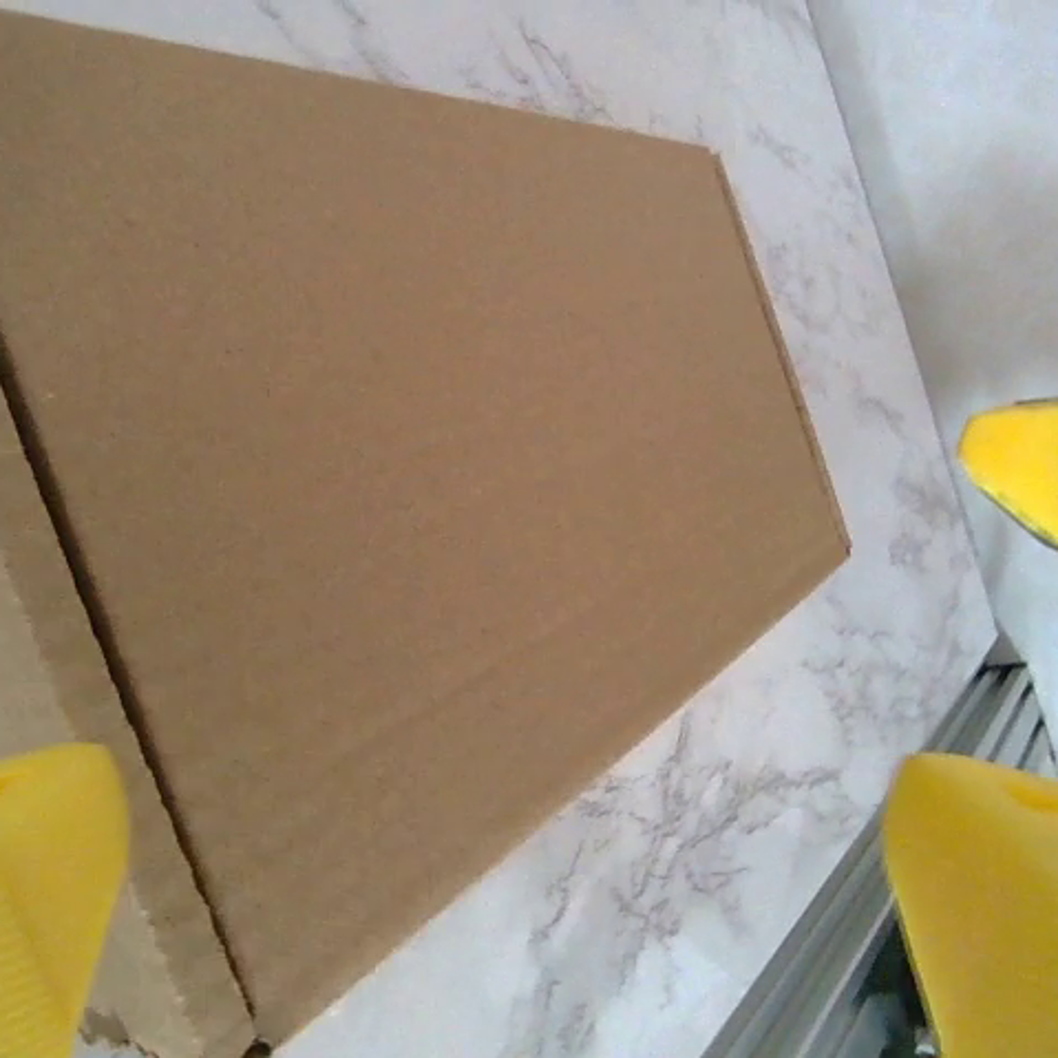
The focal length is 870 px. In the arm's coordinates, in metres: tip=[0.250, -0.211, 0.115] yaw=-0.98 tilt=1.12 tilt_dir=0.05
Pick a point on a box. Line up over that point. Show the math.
Box: at (369, 489)
Spot straight below the gripper: (238, 808)
Gap right in the image: about 0.019 m
Gap up in the image: about 0.059 m
Image right, in the arm's axes = (cos(yaw), sin(yaw)) = (cos(-0.98), sin(-0.98)) = (0.557, -0.830)
Image up, in the arm's axes = (-sin(yaw), cos(yaw)) = (0.830, 0.557)
Move = gap right * image right + gap up * image up = 0.019 * (0.557, -0.830) + 0.059 * (0.830, 0.557) = (0.060, 0.017) m
Goal = tip + move = (0.250, -0.211) + (0.060, 0.017) = (0.310, -0.194) m
Distance to move = sqrt(0.060^2 + 0.017^2) = 0.062 m
Lined up before the move (within 0.02 m)? 0.062 >= 0.02, so no
